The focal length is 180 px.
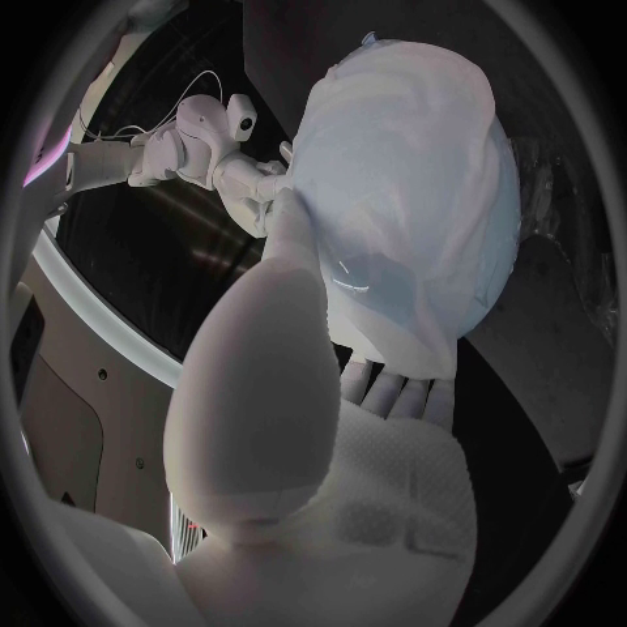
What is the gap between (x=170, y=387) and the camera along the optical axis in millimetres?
1205
